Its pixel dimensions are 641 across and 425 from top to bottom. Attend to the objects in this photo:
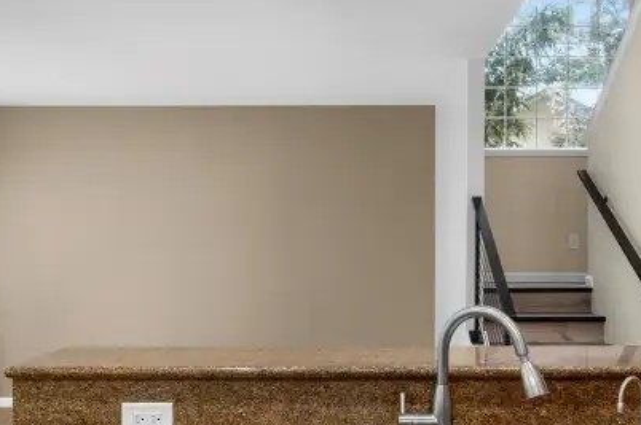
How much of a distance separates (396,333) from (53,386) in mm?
5139

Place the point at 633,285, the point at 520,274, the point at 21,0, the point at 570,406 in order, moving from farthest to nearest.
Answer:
the point at 520,274 > the point at 633,285 > the point at 21,0 > the point at 570,406

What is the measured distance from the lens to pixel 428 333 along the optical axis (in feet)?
21.8

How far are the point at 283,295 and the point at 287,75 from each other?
200 cm

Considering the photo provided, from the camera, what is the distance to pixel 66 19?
428cm

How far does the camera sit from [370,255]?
6.71 m

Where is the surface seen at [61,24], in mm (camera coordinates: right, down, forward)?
(-1442, -1044, 4376)

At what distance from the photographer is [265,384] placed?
172 centimetres

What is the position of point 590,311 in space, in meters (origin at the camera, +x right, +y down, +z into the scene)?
(2.09, 0.77, 5.97)

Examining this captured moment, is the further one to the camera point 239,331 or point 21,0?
point 239,331

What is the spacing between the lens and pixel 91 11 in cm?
415

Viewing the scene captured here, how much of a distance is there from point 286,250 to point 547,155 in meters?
2.38

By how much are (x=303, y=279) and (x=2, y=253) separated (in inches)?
105

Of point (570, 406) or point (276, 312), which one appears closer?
point (570, 406)

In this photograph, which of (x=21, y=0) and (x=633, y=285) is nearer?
(x=21, y=0)

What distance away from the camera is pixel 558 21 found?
6889 mm

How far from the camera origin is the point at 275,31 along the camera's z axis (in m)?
4.51

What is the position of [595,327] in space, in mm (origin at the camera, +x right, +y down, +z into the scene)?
(1878, 785, 5263)

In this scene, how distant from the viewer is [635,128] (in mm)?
5418

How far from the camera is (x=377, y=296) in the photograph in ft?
21.9

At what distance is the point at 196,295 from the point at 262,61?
7.83 feet

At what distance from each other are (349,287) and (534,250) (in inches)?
63.1

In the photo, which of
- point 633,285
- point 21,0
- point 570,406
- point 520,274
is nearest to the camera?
point 570,406
